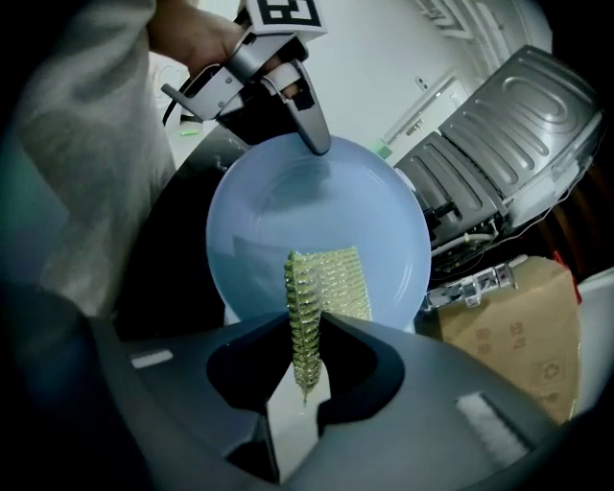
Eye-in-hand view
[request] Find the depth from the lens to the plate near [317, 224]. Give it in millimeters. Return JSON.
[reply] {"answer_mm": 171}
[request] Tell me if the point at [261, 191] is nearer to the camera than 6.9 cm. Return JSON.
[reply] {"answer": false}
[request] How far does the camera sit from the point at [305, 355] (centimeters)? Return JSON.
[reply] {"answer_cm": 8.4}
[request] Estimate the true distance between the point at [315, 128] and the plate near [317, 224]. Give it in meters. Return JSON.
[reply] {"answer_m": 0.107}
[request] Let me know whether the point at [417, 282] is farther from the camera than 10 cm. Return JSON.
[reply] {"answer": true}
